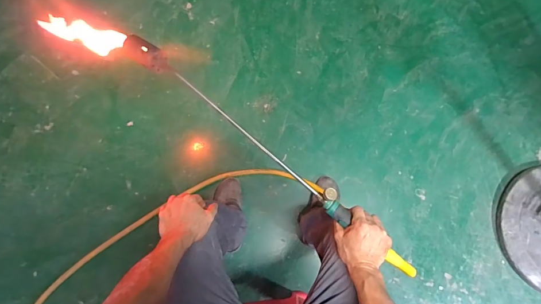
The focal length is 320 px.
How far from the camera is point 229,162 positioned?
3.819ft

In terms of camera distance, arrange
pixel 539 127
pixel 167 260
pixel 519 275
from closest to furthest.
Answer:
pixel 167 260
pixel 519 275
pixel 539 127

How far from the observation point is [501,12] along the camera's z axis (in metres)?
1.295

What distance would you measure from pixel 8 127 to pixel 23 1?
0.513 metres

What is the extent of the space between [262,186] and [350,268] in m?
0.593

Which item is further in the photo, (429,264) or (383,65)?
(383,65)

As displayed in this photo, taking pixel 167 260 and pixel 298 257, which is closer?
pixel 167 260

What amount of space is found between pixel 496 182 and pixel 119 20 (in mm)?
1527

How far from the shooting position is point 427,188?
1.144 meters

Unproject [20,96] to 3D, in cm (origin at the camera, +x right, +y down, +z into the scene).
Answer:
(-95.5, -21.1, 122.7)

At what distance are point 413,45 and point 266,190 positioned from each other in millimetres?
811

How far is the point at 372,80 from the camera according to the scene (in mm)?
1227

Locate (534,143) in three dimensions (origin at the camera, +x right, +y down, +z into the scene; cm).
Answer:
(95.6, -3.0, 116.0)

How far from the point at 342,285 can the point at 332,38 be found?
0.970 meters

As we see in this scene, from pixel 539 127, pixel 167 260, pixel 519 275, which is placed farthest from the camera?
pixel 539 127

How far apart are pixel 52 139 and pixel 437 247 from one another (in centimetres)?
141.2

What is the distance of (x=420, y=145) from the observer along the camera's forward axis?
1.179 m

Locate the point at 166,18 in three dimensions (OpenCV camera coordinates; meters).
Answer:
(-0.419, -0.536, 1.292)

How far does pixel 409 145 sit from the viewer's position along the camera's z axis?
117.9 cm

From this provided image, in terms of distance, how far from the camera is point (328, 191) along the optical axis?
1.957 feet

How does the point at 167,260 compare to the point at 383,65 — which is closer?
the point at 167,260

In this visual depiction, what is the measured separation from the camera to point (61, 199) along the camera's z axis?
3.676 ft

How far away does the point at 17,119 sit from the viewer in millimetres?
1196
